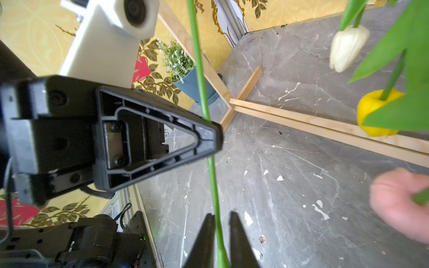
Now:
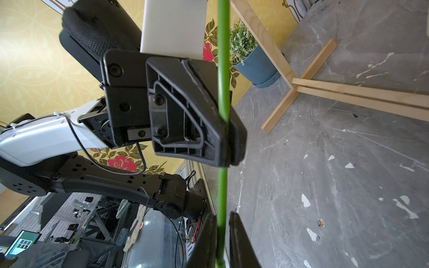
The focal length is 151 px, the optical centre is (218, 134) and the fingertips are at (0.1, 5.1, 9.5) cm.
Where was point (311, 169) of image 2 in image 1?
[251, 185]
